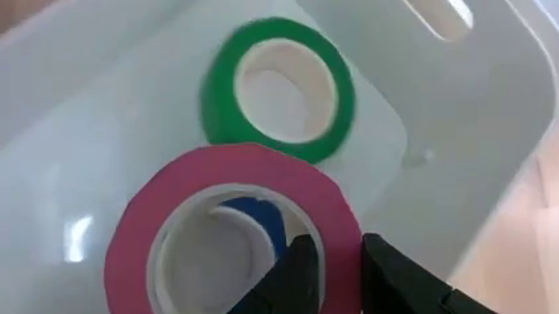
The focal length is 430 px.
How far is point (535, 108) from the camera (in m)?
0.167
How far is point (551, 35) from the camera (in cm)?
16.0
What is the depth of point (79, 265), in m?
0.161
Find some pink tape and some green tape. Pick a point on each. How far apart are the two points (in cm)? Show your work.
Pink tape: at (237, 162), depth ≈ 11.5 cm
Green tape: at (229, 128), depth ≈ 17.2 cm
Gap in the image plane ≈ 2.1 cm
Depth gap = 17.2 - 11.5 = 5.7 cm
Straight-line distance = sqrt(gap in the image plane^2 + depth gap^2) = sqrt(2.1^2 + 5.7^2) = 6.1 cm
